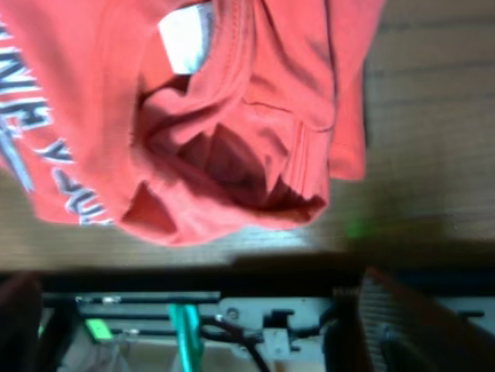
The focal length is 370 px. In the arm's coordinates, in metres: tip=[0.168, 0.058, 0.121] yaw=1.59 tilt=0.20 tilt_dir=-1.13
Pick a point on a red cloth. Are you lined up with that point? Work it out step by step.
Red cloth: pixel (192, 158)
Where the gripper would land: (240, 122)
Gap right in the image ≈ -0.026 m
Gap up in the image ≈ -0.024 m
Image right, in the arm's axes = (cos(yaw), sin(yaw)) = (cos(1.59), sin(1.59)) = (-0.019, 1.000)
Image up, in the arm's axes = (-sin(yaw), cos(yaw)) = (-1.000, -0.019)
Move = gap right * image right + gap up * image up = -0.026 * (-0.019, 1.000) + (-0.024) * (-1.000, -0.019) = (0.024, -0.026) m
New position = tip + move = (0.168, 0.058) + (0.024, -0.026) = (0.192, 0.032) m
Distance to move = sqrt(0.024^2 + (-0.026)^2) = 0.035 m
Lined up (within 0.02 m)? 0.035 >= 0.02, so no
